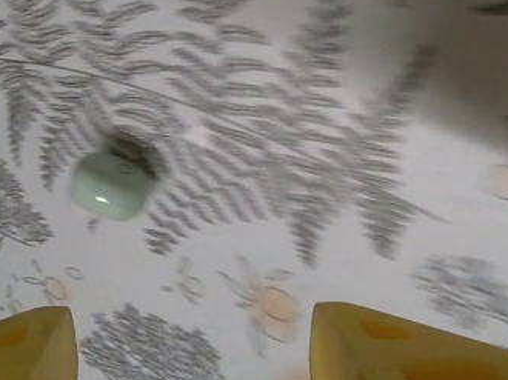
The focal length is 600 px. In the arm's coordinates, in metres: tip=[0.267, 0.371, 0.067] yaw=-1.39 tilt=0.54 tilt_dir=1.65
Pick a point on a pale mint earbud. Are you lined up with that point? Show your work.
Pale mint earbud: pixel (111, 186)
Going straight down, the gripper lands at: (310, 182)
Error right in the picture ≈ -0.047 m
Error up in the picture ≈ -0.008 m
Picture right, in the arm's axes = (cos(yaw), sin(yaw)) = (cos(-1.39), sin(-1.39)) = (0.180, -0.984)
Picture up, in the arm's axes = (-sin(yaw), cos(yaw)) = (0.984, 0.180)
Move = error right × picture right + error up × picture up = -0.047 × (0.180, -0.984) + (-0.008) × (0.984, 0.180) = (-0.016, 0.045) m
Goal = tip + move = (0.267, 0.371) + (-0.016, 0.045) = (0.251, 0.416) m
Distance to move = √((-0.016)² + 0.045²) = 0.048 m
Lined up (within 0.02 m)? 0.048 ≥ 0.02, so no
